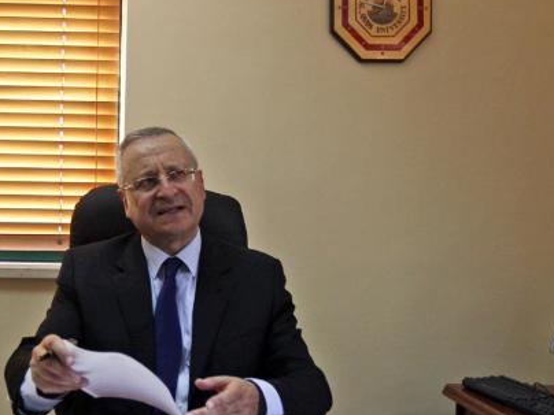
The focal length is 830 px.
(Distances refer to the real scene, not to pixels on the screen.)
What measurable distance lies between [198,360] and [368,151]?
4.13ft

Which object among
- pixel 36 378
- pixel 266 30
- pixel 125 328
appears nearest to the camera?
pixel 36 378

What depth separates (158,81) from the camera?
2710mm

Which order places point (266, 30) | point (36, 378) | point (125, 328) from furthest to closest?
point (266, 30)
point (125, 328)
point (36, 378)

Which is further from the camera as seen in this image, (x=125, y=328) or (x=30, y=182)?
(x=30, y=182)

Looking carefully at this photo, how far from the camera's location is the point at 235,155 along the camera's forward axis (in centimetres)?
275

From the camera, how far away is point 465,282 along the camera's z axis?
9.46ft

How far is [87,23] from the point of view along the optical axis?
9.32 ft

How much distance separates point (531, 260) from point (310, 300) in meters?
0.77

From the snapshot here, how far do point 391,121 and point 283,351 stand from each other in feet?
4.02

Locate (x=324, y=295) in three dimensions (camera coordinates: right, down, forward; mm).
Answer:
(156, 298, 2816)

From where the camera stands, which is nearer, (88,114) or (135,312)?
(135,312)

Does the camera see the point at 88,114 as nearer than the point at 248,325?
No

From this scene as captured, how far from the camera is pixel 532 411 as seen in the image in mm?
2170

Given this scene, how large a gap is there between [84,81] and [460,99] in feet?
4.21

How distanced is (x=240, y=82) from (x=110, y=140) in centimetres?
50

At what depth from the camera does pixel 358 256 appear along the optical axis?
2831 millimetres

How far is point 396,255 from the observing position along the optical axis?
285 centimetres

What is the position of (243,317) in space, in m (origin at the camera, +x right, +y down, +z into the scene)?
(-0.08, 0.24, 1.82)

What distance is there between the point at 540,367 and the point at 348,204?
87 centimetres

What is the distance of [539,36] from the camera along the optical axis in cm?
290

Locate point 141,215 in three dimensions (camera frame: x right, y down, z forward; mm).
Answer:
(-303, 19, 1833)

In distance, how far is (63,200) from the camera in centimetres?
283
